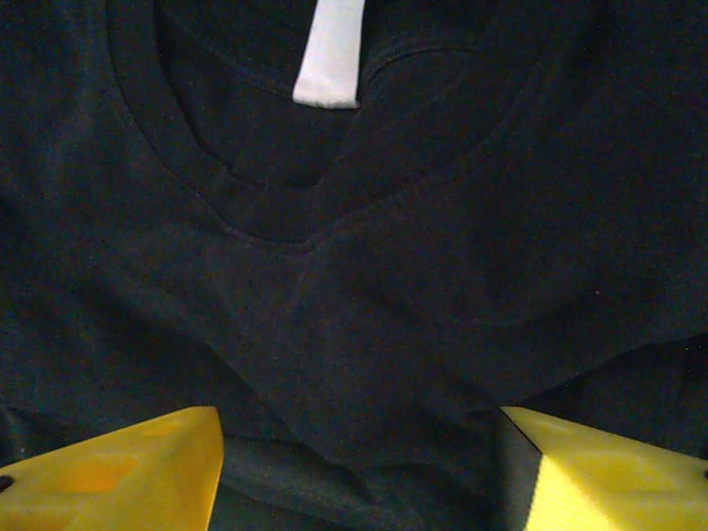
Judging from the image, how far is the black garment @ 365,288 from the white tag @ 329,50? [cm] Number only.
9.2
Give me the range from the camera to the black garment @ 365,288. [cm] Number only.
13.3
The point at 200,41 nearer to the lens than the point at 621,399?
No
depth of the point at 243,315
[cm] Number only.
17.0
Which one's further back, the point at 667,488 or the point at 343,32?
point at 343,32
